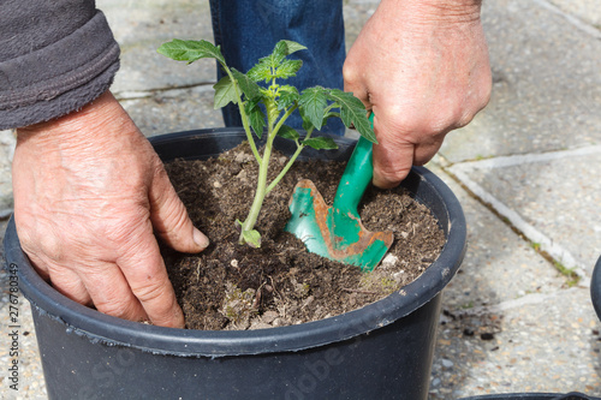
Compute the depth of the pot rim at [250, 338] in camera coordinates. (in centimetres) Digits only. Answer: 65
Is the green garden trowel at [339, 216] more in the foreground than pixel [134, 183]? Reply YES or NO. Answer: NO.
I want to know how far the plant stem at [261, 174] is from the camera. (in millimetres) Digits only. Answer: 776
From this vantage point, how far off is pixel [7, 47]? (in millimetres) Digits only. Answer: 666
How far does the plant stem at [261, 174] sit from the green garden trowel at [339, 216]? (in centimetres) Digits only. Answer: 10
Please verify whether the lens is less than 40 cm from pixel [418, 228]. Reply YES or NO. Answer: NO.
